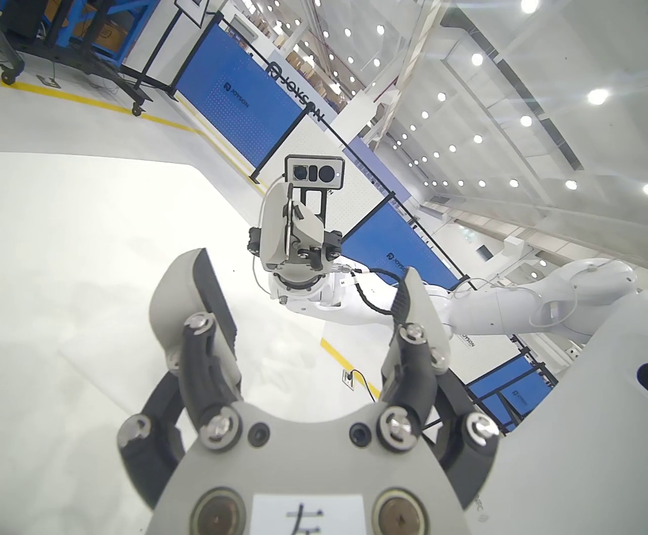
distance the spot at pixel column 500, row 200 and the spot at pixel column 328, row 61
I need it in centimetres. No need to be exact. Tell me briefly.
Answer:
About 580 centimeters, straight-line.
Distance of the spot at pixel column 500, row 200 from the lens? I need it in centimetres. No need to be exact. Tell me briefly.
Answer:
Around 597 centimeters.
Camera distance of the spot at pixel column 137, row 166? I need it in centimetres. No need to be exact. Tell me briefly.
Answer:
Its depth is about 49 centimeters.
